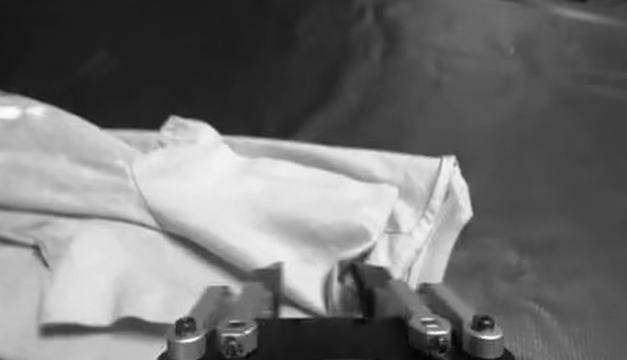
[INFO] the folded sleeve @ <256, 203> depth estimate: 28 cm.
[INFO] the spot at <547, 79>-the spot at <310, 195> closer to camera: The spot at <310, 195>.
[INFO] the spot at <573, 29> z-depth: 45 cm.
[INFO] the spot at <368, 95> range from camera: 38 cm.
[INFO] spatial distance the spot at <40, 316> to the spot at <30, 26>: 35 cm.
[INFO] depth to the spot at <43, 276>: 26 cm.
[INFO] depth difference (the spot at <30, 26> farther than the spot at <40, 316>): 22 cm.
